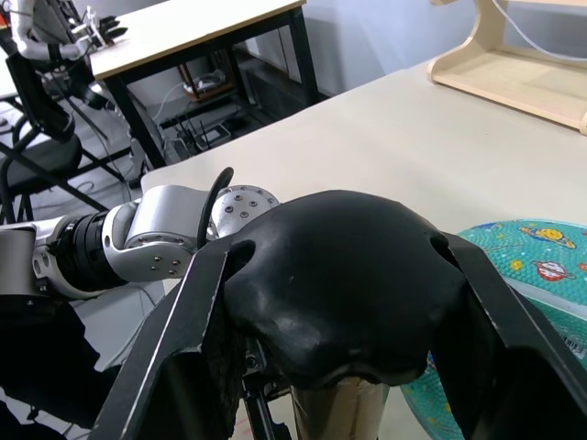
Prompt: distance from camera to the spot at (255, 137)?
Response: 665 mm

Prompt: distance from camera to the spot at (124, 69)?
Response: 1122 mm

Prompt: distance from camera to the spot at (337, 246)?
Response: 65 mm

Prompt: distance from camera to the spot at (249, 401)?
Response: 182 mm

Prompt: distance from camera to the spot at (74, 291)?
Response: 287 mm

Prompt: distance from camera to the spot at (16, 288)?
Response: 269 mm

